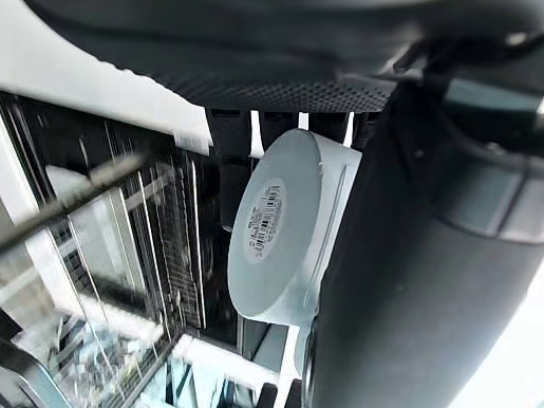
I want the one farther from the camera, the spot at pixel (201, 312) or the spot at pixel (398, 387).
The spot at pixel (201, 312) is further.
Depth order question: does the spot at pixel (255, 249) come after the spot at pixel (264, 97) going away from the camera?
Yes.
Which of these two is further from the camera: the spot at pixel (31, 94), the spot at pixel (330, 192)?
The spot at pixel (31, 94) is further.
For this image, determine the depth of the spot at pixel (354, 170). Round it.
It's roughly 4in from the lens.
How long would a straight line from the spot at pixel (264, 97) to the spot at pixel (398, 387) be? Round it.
My estimate is 3in.
